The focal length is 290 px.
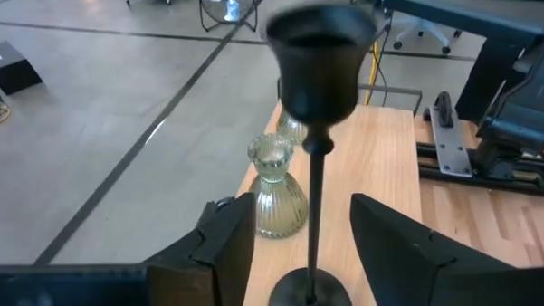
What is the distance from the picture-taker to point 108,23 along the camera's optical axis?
10.761ft

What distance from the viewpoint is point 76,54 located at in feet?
9.28

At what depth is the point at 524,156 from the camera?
1.646 feet

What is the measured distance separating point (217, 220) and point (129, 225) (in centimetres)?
163.9

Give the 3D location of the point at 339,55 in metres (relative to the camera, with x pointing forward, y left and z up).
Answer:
(0.078, -0.018, 0.026)

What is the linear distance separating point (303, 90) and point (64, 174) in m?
2.13

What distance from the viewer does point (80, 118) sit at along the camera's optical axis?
2165 millimetres

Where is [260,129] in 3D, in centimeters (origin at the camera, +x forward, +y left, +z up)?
(196.0, 7.7, 15.4)

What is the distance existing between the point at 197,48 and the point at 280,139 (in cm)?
280.5

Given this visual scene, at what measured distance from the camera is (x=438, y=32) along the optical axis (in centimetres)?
260.9

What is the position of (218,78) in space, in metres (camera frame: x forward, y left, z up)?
(2.420, 0.438, 0.615)

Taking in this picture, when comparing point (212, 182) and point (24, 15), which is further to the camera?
point (24, 15)

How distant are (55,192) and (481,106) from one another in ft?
6.77

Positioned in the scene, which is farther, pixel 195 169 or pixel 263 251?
pixel 195 169

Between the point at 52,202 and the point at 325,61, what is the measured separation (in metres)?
2.03

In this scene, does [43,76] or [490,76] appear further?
[43,76]

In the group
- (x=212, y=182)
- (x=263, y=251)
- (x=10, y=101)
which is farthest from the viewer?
(x=10, y=101)

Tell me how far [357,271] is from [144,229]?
4.727 ft

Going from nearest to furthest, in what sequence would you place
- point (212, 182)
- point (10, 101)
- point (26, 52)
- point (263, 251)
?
1. point (263, 251)
2. point (212, 182)
3. point (10, 101)
4. point (26, 52)

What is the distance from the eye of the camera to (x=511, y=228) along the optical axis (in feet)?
1.46

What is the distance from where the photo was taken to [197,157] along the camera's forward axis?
1824mm

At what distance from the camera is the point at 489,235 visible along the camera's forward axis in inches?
17.29

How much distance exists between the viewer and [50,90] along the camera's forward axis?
2431 millimetres
